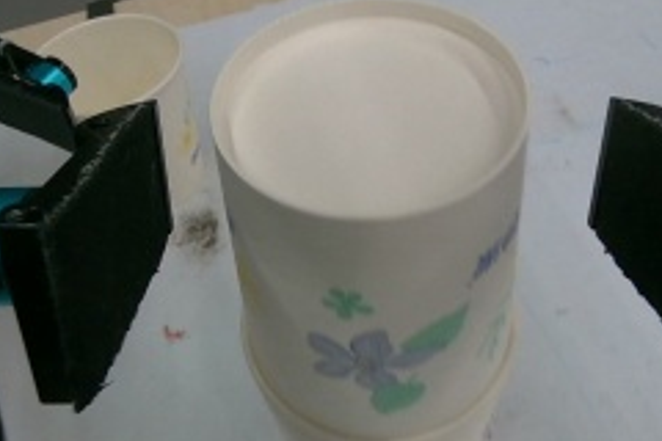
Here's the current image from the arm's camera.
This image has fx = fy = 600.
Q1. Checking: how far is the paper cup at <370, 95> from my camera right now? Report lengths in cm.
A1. Around 10.6 centimetres.

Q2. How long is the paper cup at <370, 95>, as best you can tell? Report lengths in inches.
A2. Around 3.8 inches.

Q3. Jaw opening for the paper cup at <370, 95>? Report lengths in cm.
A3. Around 5.0 centimetres.

